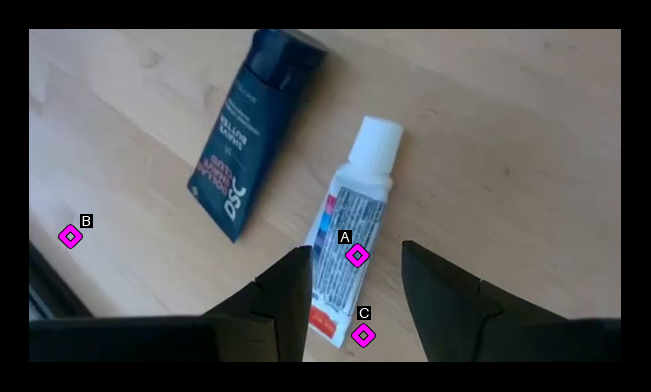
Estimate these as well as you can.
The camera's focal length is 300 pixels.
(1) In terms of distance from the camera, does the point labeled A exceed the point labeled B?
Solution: No
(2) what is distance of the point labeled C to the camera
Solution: Approx. 139 mm
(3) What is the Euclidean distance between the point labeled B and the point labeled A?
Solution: Approx. 250 mm
